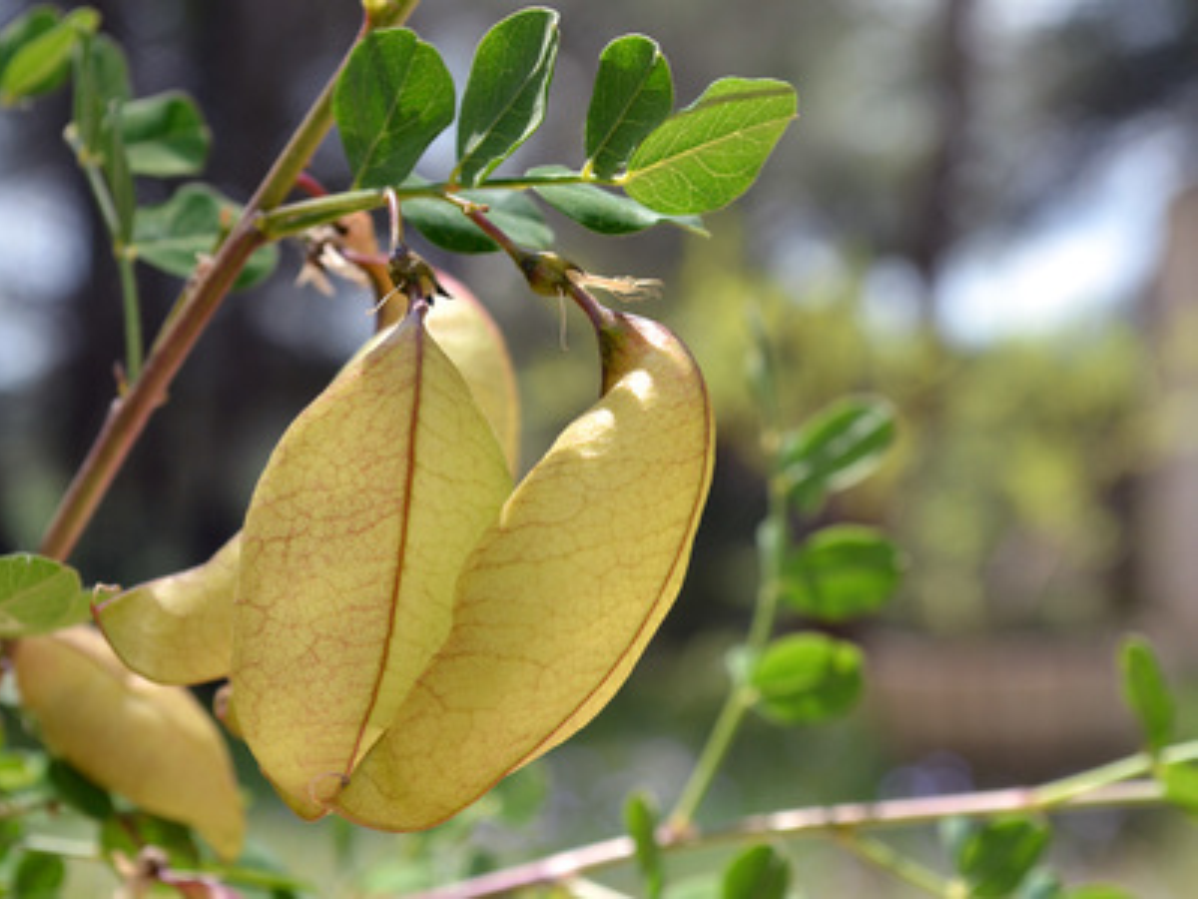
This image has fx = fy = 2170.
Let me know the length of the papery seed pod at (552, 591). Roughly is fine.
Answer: 51 mm
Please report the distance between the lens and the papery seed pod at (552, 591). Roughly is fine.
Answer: 201 mm
